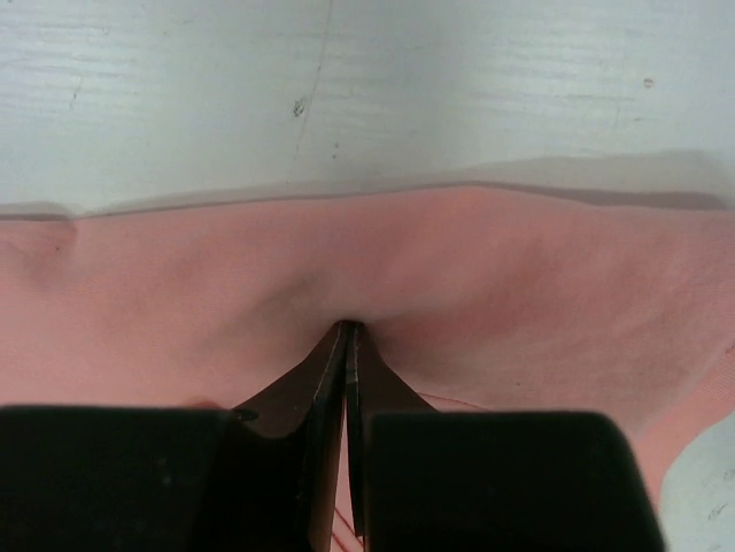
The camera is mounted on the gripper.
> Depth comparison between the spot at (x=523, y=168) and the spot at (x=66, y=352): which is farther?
the spot at (x=66, y=352)
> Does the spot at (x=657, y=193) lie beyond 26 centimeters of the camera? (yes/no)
no
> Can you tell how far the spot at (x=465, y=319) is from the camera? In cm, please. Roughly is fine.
roughly 14 centimeters
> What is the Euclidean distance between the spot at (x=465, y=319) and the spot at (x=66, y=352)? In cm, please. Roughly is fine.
roughly 13 centimeters
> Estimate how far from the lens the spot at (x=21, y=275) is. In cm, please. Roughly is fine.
roughly 14 centimeters
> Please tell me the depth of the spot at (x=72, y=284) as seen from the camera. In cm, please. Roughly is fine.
roughly 14 centimeters
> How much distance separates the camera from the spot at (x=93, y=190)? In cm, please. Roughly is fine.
roughly 14 centimeters
